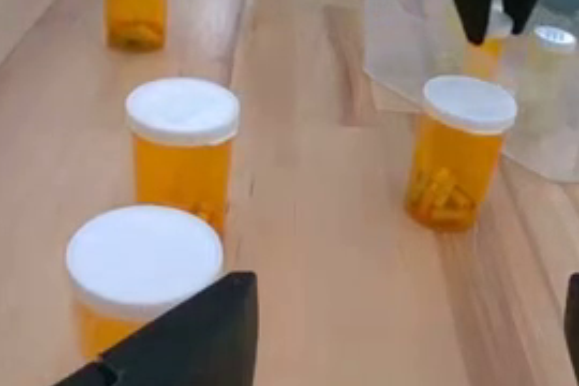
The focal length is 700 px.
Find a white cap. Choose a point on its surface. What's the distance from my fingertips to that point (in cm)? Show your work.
Where the fingertips would meet: pixel (425, 298), depth ≈ 10.9 cm
White cap: pixel (181, 108), depth ≈ 28.9 cm
Forward = object depth - fingertip depth = 28.9 - 10.9 = 18.0 cm
Right of the fingertips ≈ -8.4 cm
Down from the fingertips ≈ -4.8 cm
Straight-line distance = √(forward² + right² + down²) = √(18.0² + (-8.4)² + (-4.8)²) = 20.4 cm
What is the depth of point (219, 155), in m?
0.293
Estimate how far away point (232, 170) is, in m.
0.375
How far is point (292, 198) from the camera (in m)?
0.362
